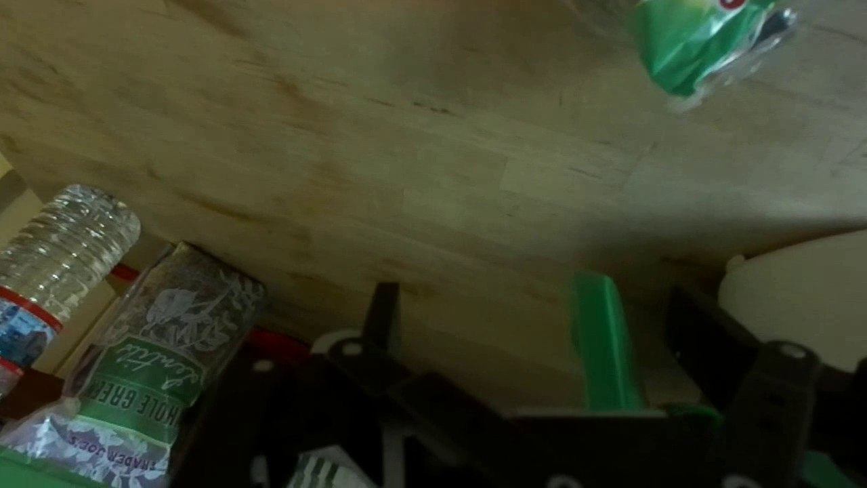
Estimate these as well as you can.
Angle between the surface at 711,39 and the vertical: 49 degrees
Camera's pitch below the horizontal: 35 degrees
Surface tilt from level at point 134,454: 75 degrees
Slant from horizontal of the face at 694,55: 39 degrees
